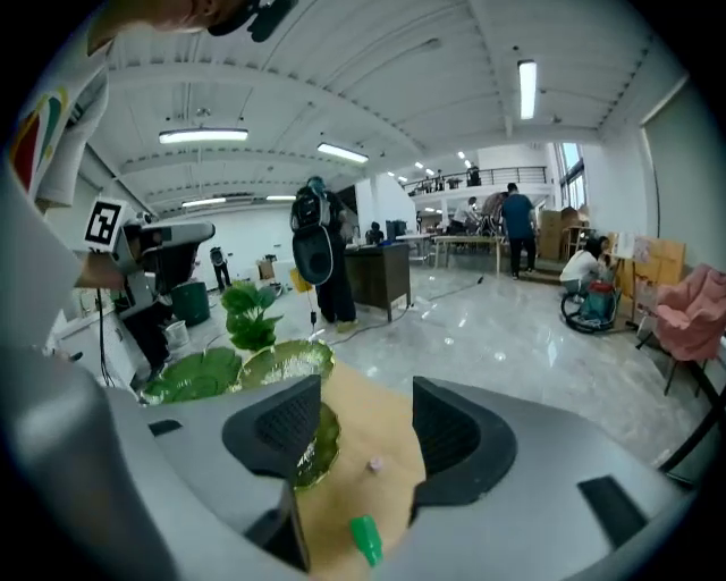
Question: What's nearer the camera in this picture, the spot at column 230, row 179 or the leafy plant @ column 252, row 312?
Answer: leafy plant @ column 252, row 312

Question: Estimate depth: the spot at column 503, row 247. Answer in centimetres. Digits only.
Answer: 293.9

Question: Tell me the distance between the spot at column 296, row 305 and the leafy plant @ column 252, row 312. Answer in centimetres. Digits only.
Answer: 209.4

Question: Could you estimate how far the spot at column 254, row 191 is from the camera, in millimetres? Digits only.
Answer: 4092

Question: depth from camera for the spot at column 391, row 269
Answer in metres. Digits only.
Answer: 1.619

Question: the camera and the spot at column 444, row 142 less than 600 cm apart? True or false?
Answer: True.

